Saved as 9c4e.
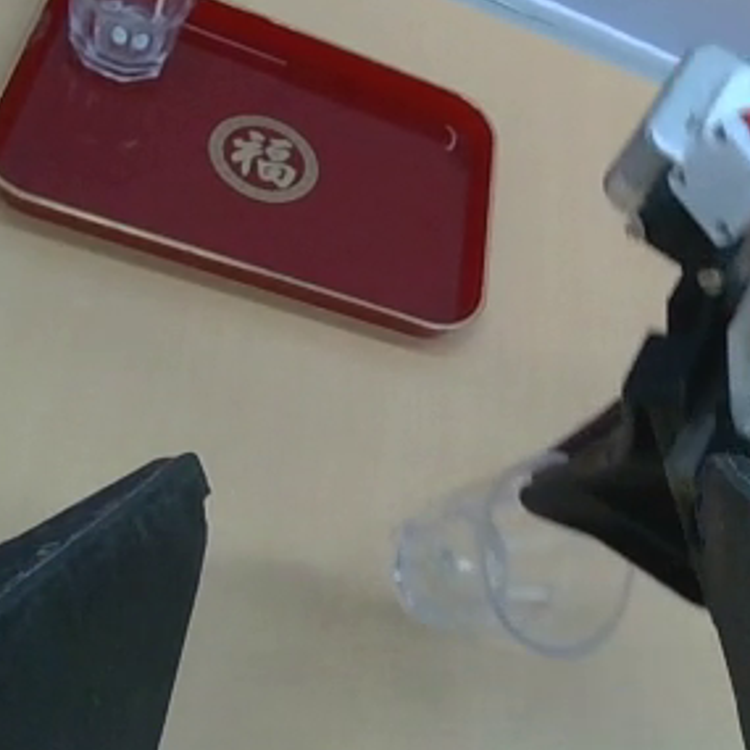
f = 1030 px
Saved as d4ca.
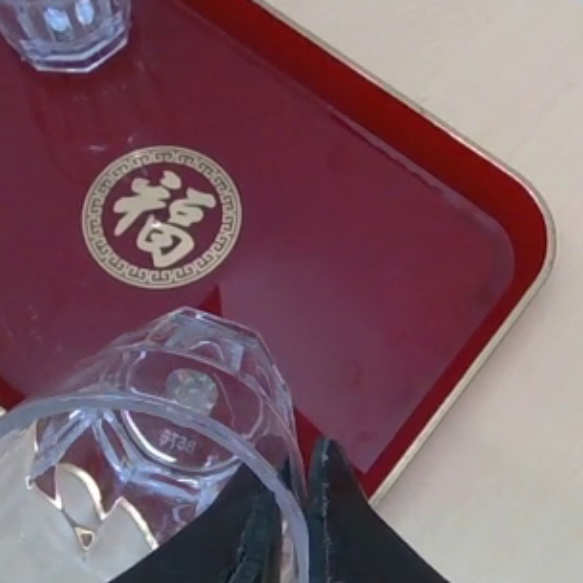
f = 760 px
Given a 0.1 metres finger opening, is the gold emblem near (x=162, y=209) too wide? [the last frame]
No
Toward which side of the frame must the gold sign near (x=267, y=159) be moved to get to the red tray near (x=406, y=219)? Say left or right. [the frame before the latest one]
Right
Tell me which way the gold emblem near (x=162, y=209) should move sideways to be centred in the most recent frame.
Right
